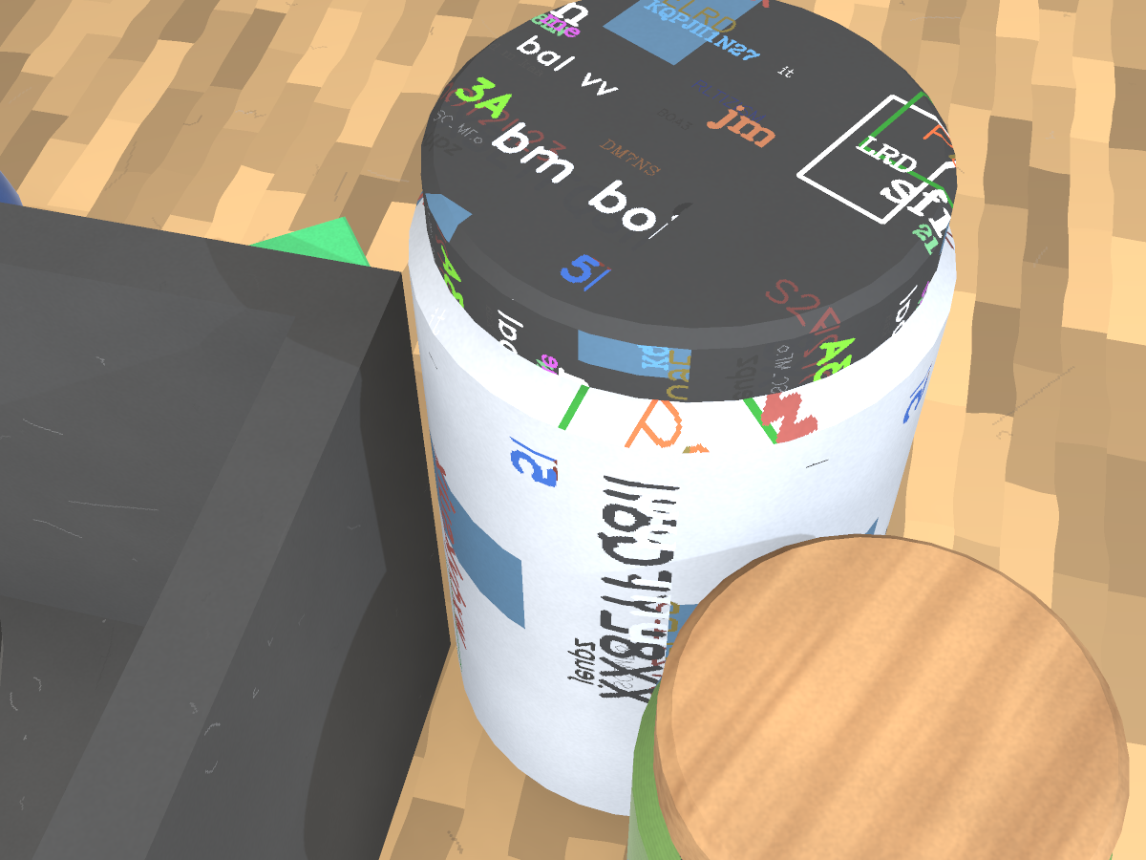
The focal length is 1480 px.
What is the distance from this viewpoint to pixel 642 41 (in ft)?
0.764

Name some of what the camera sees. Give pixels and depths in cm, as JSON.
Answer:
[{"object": "jar", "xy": [662, 337], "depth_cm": 19.5}]

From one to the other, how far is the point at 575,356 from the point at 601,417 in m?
0.011

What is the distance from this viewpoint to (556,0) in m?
0.487

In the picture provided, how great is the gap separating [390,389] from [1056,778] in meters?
0.121

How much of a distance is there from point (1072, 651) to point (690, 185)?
85 mm

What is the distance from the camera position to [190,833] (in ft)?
0.636

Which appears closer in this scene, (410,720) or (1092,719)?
(1092,719)

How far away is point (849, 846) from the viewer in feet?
0.626

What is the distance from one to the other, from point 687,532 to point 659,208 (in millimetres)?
49

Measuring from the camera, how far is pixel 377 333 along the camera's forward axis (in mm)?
235

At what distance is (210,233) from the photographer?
41.9cm

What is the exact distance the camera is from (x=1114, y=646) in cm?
33.5

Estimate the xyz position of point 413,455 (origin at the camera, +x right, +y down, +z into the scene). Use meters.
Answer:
(-0.029, 0.005, 0.272)

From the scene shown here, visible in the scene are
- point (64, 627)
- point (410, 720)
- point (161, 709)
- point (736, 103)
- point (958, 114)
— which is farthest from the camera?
point (958, 114)

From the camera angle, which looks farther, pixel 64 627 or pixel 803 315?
pixel 64 627

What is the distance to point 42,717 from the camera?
1.055ft

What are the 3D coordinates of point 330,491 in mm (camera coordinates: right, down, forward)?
(-37, 9, 226)
